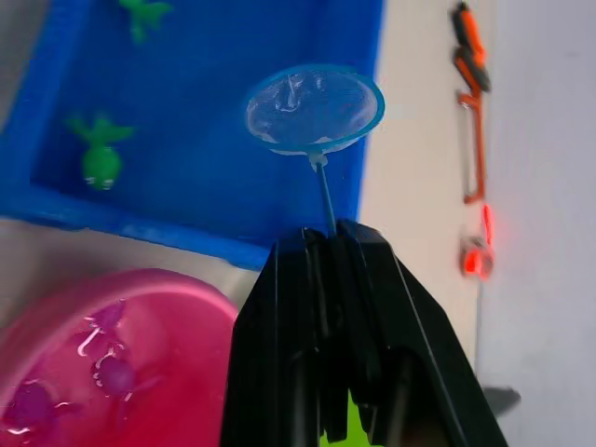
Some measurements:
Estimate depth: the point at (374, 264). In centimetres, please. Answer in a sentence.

The distance from the camera to the point at (374, 264) is 6.8 cm.

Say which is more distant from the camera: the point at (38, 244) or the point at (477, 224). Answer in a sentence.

Given the point at (38, 244) and the point at (477, 224), the farther one from the lens is the point at (477, 224).

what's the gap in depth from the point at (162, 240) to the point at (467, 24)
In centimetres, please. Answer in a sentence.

Relative to the camera, the point at (467, 24) is deeper than the point at (162, 240) by 40.1 cm.

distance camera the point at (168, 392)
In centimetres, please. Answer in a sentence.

Along the camera's viewing axis, the point at (168, 392) is 20.8 cm out.

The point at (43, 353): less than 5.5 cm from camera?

No.

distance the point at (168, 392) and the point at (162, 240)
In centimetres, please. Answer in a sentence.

distance from the point at (168, 392) to the point at (162, 240) is roughly 10.2 cm

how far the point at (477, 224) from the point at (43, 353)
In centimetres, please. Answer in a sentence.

In the real scene, the point at (477, 224) and the point at (43, 353) are separated by 56.1 cm, point to point.

